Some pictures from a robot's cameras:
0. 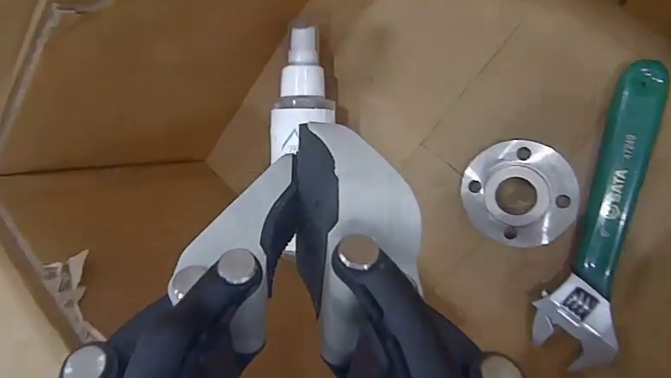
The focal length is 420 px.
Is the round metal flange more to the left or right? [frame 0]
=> right
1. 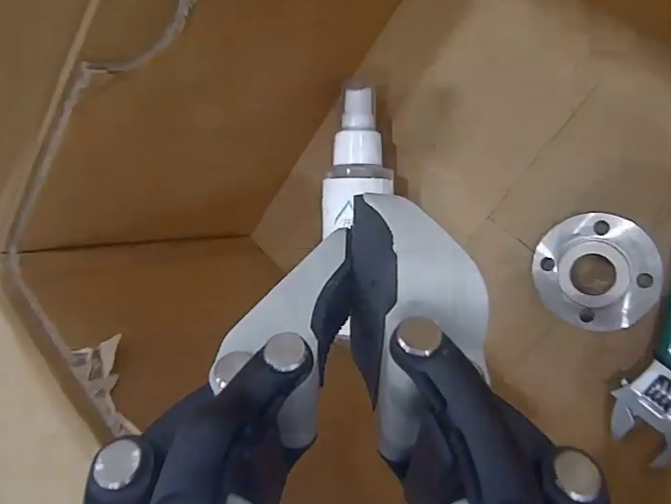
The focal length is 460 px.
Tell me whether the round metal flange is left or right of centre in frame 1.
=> right
